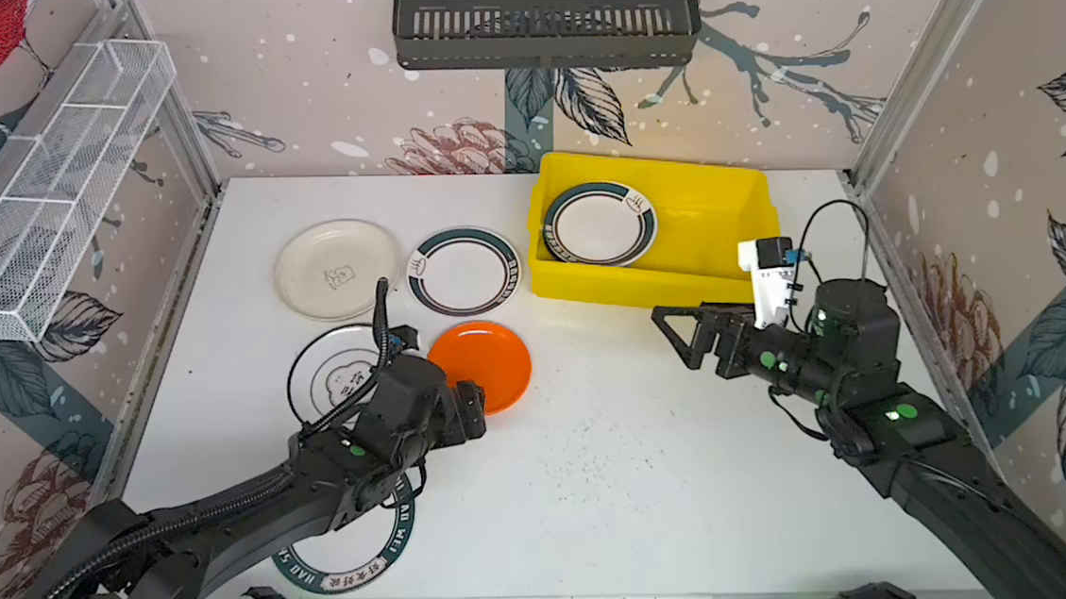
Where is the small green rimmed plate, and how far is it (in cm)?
(460, 272), 111.0 cm
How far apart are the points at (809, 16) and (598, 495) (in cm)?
78.0
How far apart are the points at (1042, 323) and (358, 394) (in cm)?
83.8
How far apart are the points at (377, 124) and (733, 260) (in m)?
0.718
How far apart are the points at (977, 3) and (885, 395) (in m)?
0.702
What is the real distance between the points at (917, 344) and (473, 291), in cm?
68.3
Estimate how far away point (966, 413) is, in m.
1.005
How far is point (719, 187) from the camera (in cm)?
116.3
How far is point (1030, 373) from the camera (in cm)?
88.0
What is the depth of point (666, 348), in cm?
101.9
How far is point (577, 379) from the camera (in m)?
0.986
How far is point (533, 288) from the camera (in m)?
1.070
